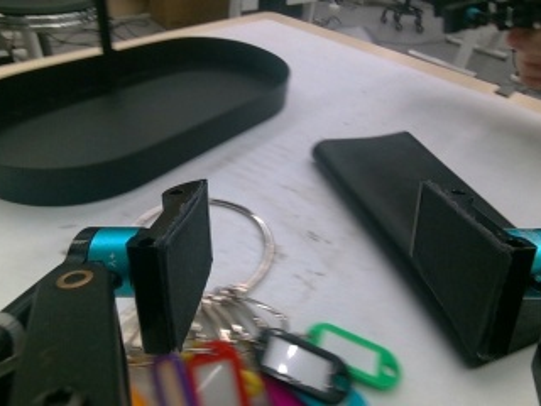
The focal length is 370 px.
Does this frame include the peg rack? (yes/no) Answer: no
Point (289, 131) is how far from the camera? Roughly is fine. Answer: 339 mm
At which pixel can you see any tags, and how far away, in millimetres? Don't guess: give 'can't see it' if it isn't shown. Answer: (295, 359), 161 mm
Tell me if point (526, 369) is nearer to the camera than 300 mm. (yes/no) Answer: yes
